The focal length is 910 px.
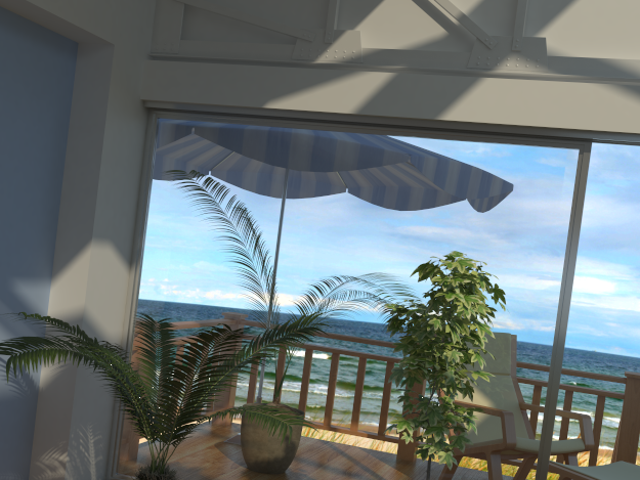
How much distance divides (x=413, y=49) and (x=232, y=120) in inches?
37.7

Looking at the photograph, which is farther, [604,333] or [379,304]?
[604,333]

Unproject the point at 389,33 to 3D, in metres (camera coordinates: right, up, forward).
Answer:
(0.33, 0.98, 4.36)

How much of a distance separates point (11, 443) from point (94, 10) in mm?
2053

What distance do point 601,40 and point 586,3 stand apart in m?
0.18

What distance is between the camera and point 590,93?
3983 mm

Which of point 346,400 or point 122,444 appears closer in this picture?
point 346,400

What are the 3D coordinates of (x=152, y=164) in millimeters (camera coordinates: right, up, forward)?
(-874, 393, 4716)

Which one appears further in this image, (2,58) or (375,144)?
(375,144)

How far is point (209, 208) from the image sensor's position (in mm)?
4615

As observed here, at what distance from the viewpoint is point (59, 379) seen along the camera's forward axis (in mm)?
4344

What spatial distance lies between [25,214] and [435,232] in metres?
1.90

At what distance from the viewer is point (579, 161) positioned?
409cm

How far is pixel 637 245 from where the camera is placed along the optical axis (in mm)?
10194

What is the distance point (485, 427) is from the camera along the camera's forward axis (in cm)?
415

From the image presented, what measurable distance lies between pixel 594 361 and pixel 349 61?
6932mm

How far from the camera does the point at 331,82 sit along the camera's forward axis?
14.2 feet

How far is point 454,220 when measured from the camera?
4247 millimetres

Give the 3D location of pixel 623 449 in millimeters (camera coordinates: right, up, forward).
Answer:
(1924, -1335, 5786)

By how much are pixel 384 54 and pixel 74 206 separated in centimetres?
165

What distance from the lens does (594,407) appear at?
1021 centimetres

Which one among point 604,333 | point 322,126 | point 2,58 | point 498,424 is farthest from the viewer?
point 604,333

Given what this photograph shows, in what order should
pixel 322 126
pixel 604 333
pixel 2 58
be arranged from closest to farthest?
pixel 2 58 → pixel 322 126 → pixel 604 333
